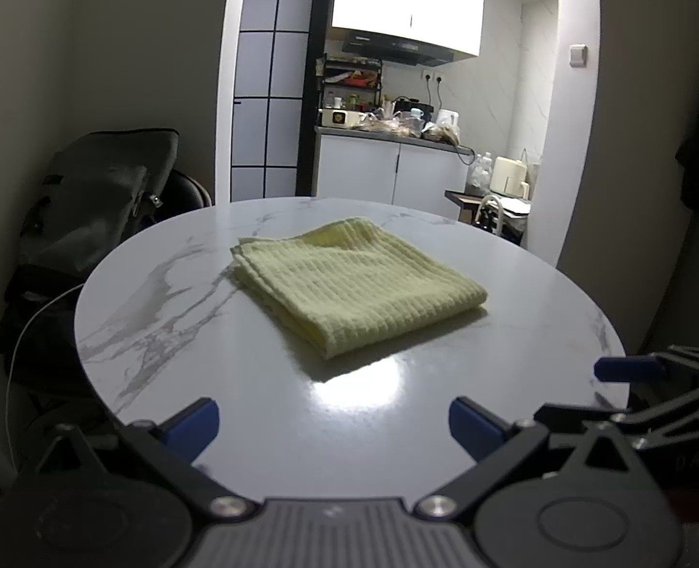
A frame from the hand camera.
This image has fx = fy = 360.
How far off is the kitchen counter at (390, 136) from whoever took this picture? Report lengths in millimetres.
2057 mm.

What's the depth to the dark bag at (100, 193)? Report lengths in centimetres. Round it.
62 cm.

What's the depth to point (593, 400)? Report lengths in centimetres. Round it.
21 cm.

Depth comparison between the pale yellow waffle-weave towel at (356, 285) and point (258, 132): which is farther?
Point (258, 132).

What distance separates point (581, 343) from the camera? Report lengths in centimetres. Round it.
28 cm.

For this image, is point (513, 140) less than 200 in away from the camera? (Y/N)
Y.

